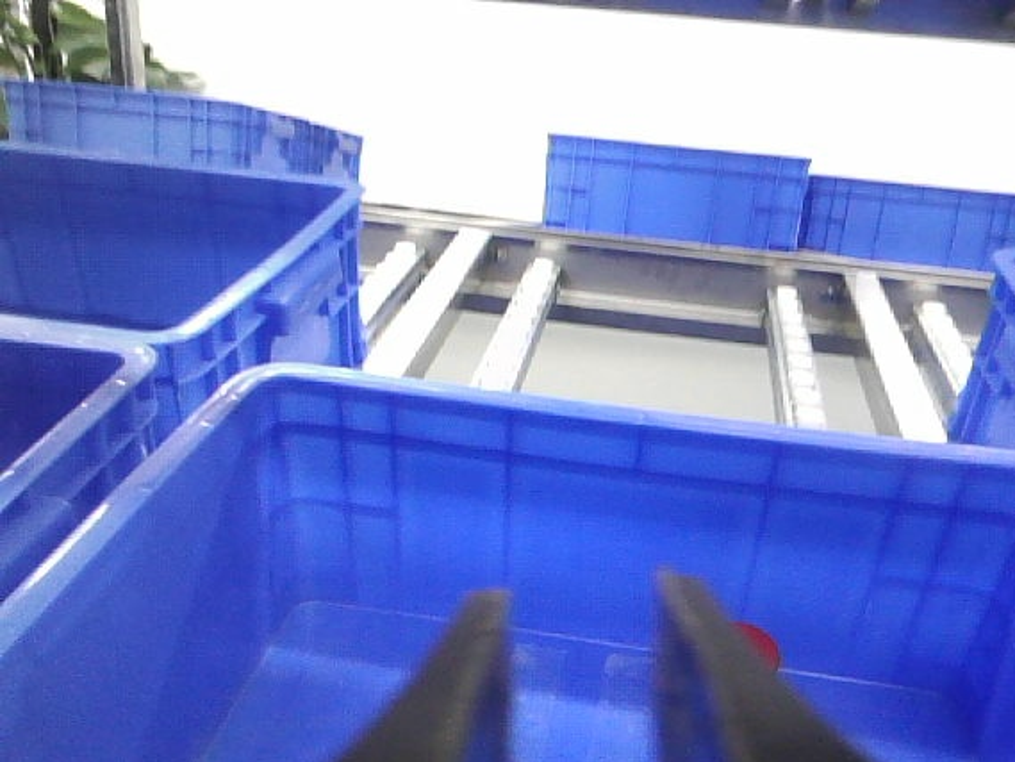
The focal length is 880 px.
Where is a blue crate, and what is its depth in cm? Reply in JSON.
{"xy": [619, 188], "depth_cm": 145.4}
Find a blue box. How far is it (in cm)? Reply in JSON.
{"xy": [220, 268], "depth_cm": 80.6}
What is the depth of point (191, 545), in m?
0.412
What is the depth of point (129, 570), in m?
0.363
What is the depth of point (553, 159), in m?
1.453
